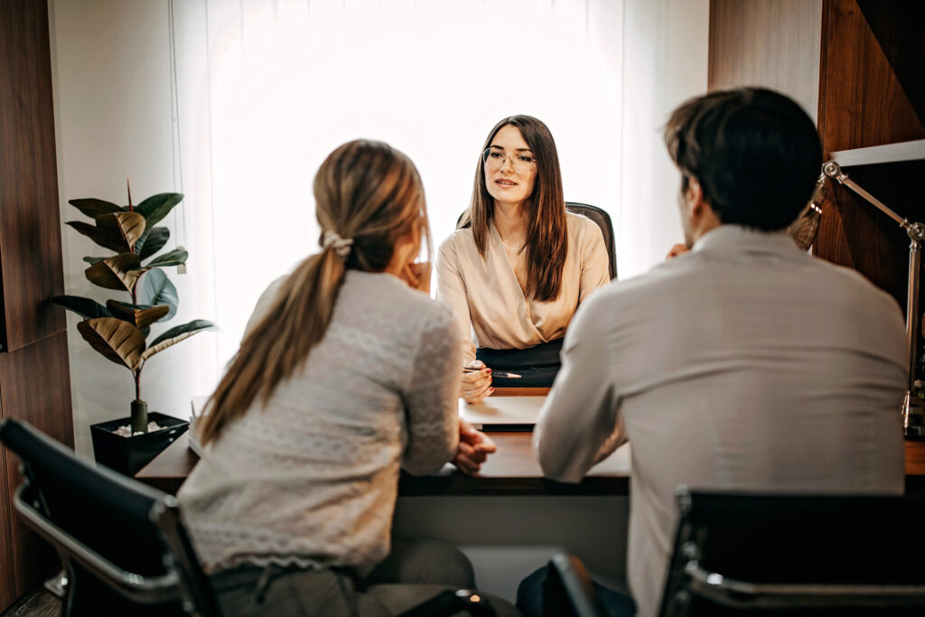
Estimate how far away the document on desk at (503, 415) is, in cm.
165.4
